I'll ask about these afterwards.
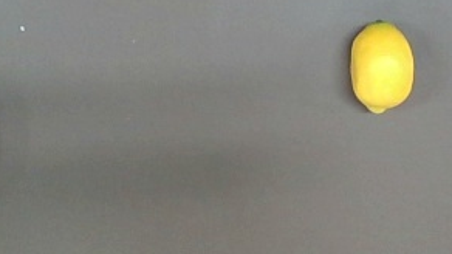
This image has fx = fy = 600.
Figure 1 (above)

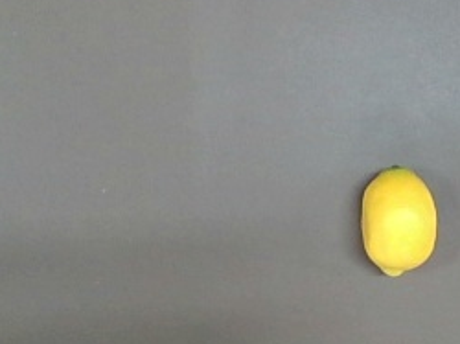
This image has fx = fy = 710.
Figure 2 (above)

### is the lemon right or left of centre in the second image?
Right

